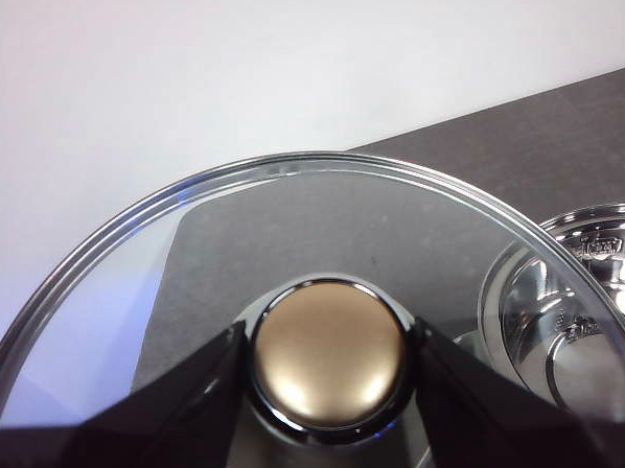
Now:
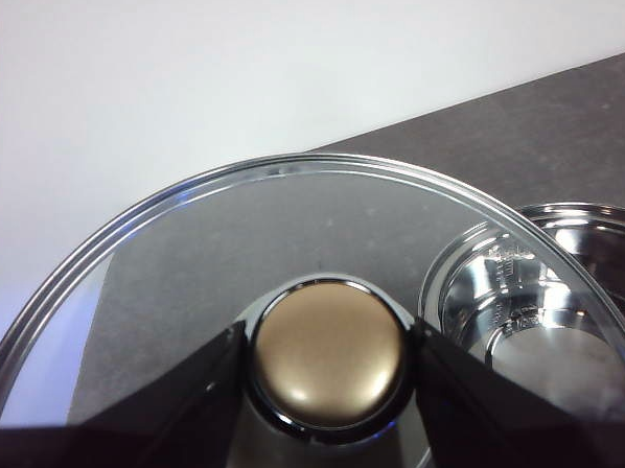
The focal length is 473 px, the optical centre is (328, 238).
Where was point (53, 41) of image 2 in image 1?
[126, 35]
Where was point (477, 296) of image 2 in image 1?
[540, 297]
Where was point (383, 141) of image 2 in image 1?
[446, 134]
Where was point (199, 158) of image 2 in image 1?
[257, 150]
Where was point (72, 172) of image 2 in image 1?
[139, 162]
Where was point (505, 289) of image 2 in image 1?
[570, 292]
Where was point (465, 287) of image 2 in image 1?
[528, 289]
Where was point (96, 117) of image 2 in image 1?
[163, 109]
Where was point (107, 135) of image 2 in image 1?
[172, 127]
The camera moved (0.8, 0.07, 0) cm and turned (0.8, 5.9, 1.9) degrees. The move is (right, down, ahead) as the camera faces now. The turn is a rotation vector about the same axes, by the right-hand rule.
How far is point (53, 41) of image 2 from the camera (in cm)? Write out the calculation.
In image 1: (126, 35)
Lens distortion: small
With the camera's turn undone = (126, 35) rotated by (-0.8, -5.9, -1.9) degrees = (60, 40)
Shift in x = 60 − 53 = 7 px, too small to triangulate
Estimated depth ≈ 64.4 cm
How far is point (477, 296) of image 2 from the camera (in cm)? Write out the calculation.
In image 1: (540, 297)
Lens distortion: small
With the camera's turn undone = (540, 297) rotated by (-0.8, -5.9, -1.9) degrees = (486, 295)
Shift in x = 486 − 477 = 9 px, too small to triangulate
Estimated depth ≈ 43.8 cm
